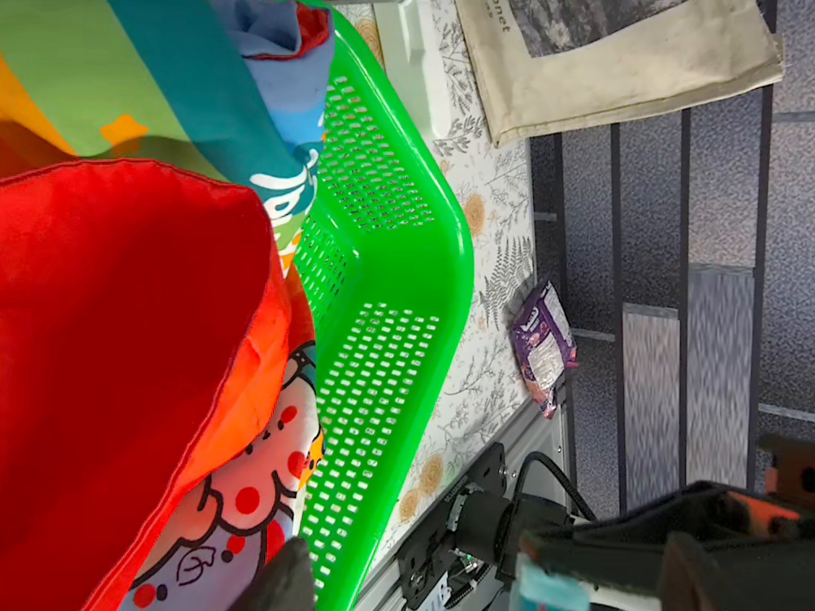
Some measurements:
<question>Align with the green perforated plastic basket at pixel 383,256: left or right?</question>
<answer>left</answer>
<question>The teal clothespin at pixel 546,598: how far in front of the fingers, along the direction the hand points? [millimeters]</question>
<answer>15 mm</answer>
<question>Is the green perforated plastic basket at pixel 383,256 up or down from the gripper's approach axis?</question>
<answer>down</answer>
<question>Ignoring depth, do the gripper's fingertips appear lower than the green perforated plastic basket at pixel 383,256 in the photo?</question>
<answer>yes</answer>
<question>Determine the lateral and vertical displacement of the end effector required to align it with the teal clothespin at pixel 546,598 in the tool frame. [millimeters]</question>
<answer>right by 15 mm, down by 35 mm</answer>
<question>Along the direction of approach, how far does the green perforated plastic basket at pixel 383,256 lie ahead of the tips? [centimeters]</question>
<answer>33.8 cm</answer>
